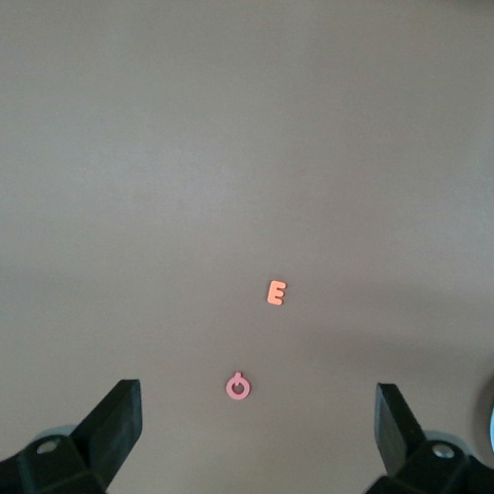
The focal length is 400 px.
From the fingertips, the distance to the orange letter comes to 392 millimeters.
